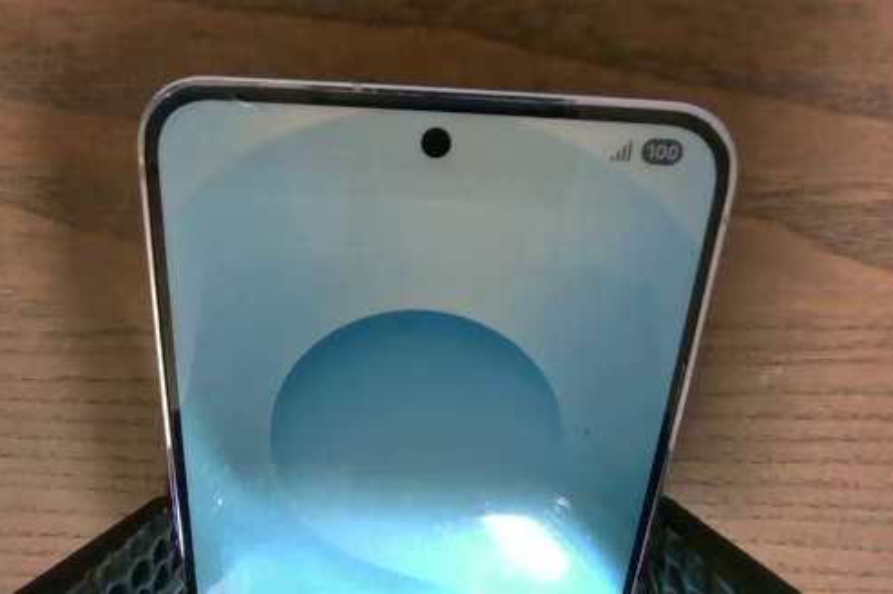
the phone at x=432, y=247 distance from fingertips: 5.0 cm
